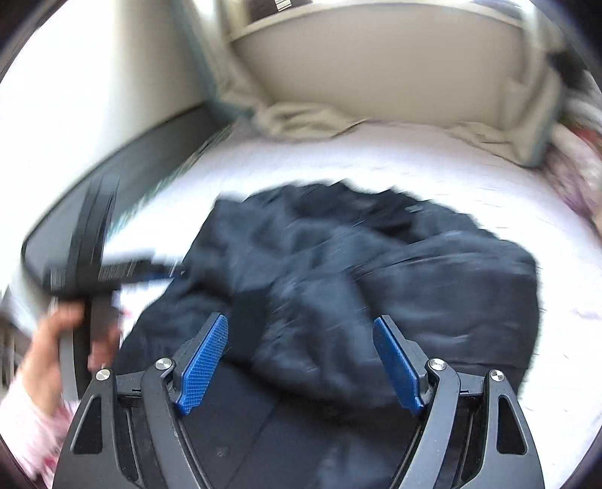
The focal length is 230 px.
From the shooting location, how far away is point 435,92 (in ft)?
1.785

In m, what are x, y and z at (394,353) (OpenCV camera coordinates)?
(0.041, 0.040, 0.085)

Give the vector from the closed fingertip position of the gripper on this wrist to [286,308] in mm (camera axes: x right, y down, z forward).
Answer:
(-13, 19, 117)

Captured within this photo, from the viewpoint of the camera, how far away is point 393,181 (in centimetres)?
45.1

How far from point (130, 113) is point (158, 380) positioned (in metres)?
1.042

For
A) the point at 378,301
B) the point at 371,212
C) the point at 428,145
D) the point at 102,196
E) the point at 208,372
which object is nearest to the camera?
the point at 208,372

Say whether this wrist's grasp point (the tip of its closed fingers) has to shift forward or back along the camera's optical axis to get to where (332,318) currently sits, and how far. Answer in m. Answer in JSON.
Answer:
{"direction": "forward", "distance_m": 0.089}

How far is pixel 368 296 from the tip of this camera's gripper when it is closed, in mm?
123

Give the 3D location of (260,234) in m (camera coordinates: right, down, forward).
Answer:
(-0.056, -0.035, 0.353)

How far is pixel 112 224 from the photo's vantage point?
0.652 metres

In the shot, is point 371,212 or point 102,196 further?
point 371,212

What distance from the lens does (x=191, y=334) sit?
265mm

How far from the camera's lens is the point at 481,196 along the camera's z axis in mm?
353

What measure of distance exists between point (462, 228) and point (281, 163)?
0.512m

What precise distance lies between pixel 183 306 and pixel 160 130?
87.1 centimetres

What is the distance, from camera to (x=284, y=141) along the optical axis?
74.8 cm

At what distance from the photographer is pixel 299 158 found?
622 mm

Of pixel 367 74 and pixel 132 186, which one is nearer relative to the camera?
pixel 367 74

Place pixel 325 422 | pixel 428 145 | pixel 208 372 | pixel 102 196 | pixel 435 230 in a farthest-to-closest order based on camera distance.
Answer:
1. pixel 428 145
2. pixel 435 230
3. pixel 325 422
4. pixel 102 196
5. pixel 208 372

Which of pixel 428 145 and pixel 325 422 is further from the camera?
pixel 428 145

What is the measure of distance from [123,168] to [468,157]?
115.9 cm

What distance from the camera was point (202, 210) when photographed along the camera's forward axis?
560 millimetres

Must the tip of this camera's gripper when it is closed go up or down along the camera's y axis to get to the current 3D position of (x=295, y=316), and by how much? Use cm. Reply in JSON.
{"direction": "down", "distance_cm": 2.7}

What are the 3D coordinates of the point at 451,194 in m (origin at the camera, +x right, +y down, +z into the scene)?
(0.314, -0.127, 0.383)

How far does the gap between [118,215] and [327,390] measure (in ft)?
2.933

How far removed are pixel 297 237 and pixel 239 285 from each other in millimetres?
110

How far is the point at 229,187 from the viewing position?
0.611 meters
